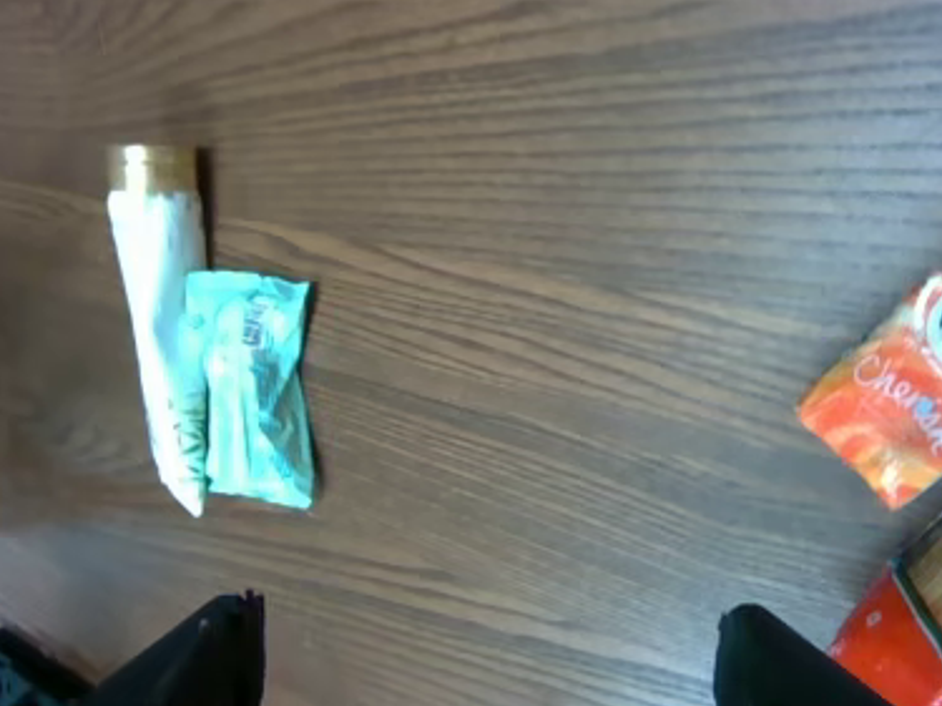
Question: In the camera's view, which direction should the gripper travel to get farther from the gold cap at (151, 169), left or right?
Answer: Right.

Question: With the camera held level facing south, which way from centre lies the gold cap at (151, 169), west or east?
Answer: East.

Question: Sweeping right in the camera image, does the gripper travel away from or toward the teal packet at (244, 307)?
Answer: Away from.

